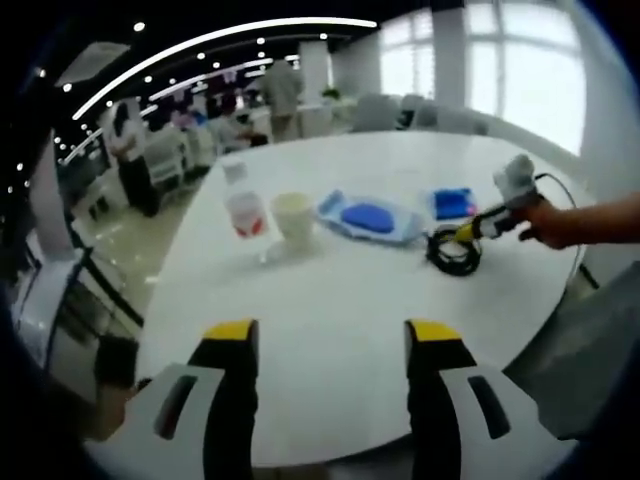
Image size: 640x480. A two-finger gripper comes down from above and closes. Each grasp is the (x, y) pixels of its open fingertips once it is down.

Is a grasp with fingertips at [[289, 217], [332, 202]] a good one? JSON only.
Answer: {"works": false, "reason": "finger_hits_object"}

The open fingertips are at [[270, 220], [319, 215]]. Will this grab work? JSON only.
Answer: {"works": true}

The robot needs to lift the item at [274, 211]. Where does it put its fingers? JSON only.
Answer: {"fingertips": [[268, 221], [319, 212]]}

